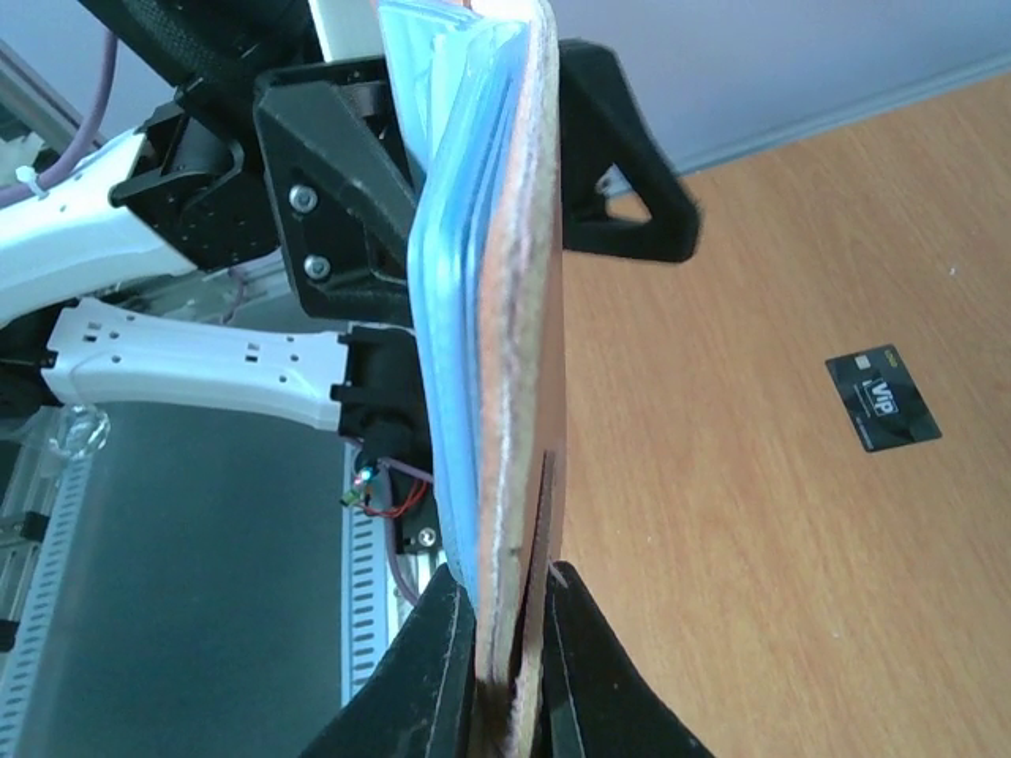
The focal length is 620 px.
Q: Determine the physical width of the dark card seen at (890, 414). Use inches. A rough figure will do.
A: The dark card seen at (890, 414): about 2 in.
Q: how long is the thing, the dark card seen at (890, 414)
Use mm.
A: 80 mm.
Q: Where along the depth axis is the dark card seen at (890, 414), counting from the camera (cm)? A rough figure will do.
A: Estimated at 47 cm.
